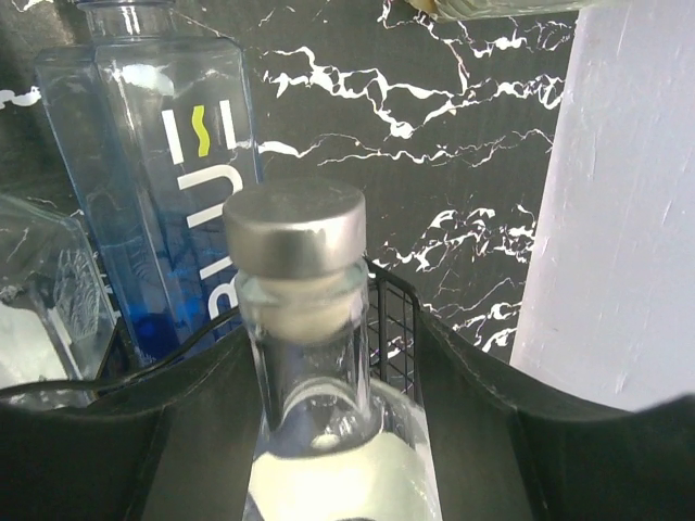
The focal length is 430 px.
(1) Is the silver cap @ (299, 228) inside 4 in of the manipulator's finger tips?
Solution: yes
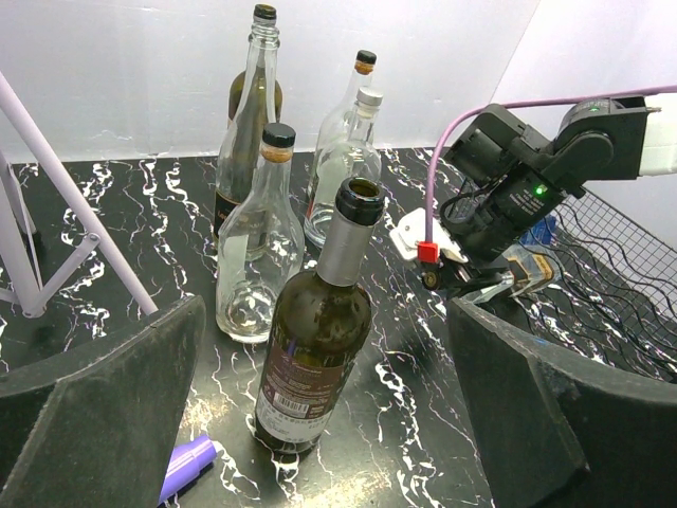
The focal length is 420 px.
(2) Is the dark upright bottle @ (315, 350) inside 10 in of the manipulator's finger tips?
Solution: yes
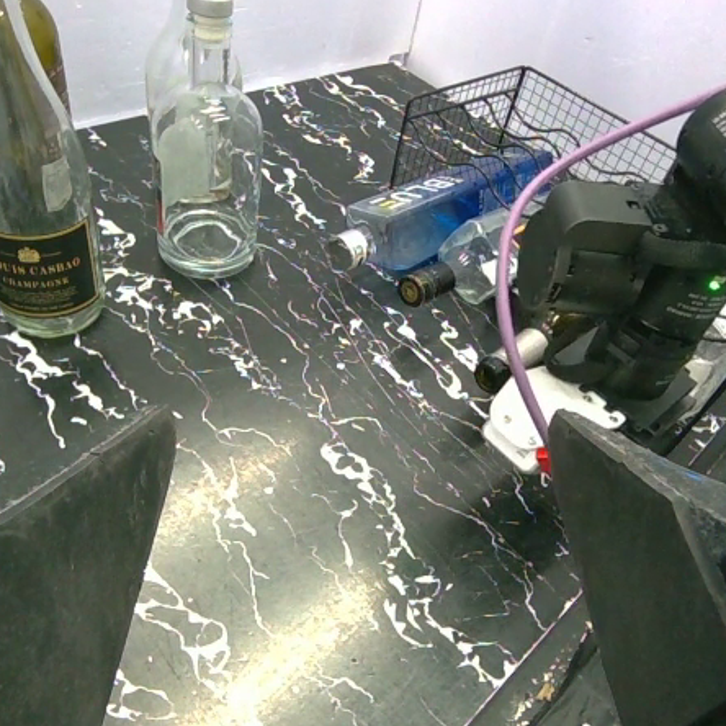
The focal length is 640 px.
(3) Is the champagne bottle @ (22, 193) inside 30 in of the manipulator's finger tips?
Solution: yes
